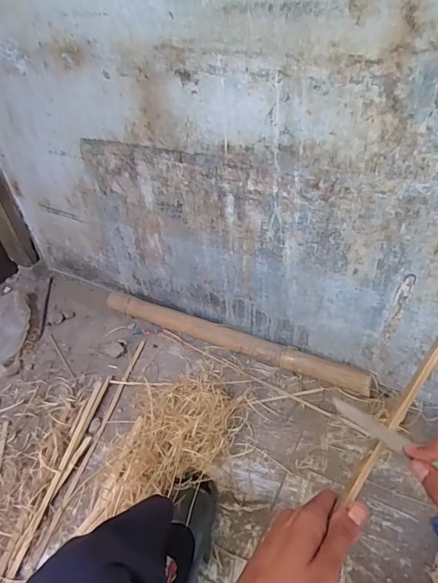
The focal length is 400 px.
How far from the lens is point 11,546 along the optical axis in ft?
2.958

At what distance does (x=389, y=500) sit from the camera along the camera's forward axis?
91.5 cm

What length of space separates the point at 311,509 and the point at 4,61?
46.48 inches

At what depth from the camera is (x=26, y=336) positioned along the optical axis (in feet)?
4.388

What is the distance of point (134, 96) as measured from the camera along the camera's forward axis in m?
0.900

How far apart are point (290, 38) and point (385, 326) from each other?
0.665m

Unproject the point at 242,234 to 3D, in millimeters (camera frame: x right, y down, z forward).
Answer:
(60, -144, 1010)

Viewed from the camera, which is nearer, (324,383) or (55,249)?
(324,383)

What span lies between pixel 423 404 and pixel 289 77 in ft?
2.891

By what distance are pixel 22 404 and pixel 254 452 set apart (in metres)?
0.688

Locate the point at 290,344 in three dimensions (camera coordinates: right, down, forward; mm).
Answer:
(214, 159, 1198)

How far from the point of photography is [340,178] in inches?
31.28

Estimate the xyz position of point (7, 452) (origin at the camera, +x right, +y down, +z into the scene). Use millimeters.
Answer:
(-567, 433, 1080)

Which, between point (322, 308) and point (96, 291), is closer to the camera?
point (322, 308)

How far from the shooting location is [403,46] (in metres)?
0.611

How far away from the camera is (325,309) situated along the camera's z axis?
105.2 centimetres

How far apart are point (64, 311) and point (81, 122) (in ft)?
2.286

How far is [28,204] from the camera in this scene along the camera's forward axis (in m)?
1.420

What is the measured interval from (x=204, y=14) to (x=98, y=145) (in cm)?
45.0

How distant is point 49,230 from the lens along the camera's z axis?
145.1 cm

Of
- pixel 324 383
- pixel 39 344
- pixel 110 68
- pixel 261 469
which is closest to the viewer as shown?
pixel 110 68

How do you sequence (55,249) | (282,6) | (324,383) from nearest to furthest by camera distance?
(282,6) < (324,383) < (55,249)
